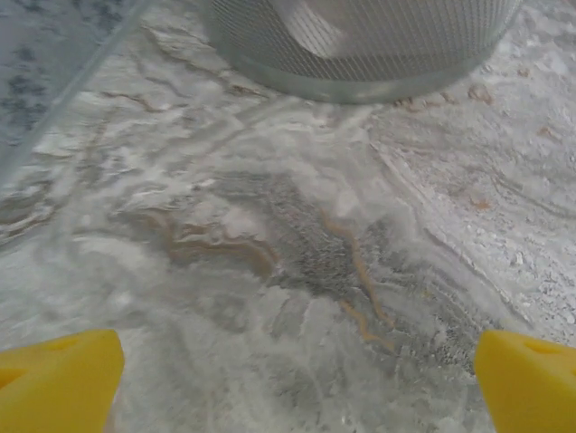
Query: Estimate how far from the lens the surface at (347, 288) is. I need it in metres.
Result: 0.158 m or so.
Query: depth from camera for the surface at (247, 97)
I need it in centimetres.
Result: About 21.3 cm from the camera.
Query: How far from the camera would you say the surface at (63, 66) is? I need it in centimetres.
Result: I'd estimate 25.0 cm.
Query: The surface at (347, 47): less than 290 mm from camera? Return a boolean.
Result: true
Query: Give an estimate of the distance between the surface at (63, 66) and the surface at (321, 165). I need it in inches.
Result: It's about 8.0 in.
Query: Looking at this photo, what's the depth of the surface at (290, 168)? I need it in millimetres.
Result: I'd say 189 mm.
